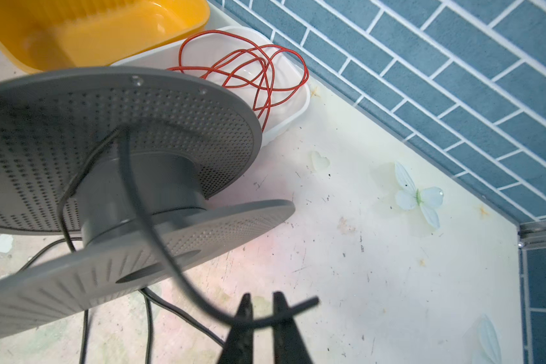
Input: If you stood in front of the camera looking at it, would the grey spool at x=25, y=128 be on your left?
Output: no
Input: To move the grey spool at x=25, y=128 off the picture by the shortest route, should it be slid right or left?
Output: left
